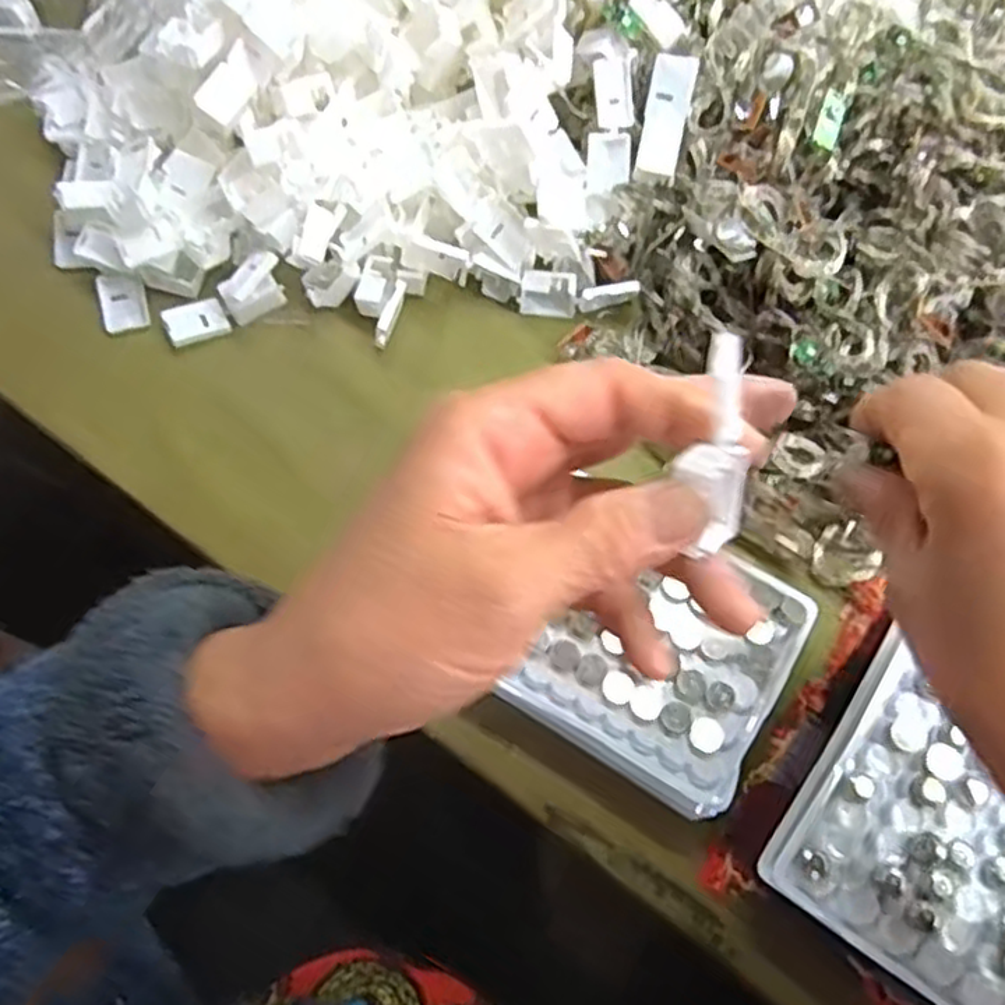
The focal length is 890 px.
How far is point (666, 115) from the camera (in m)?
0.391
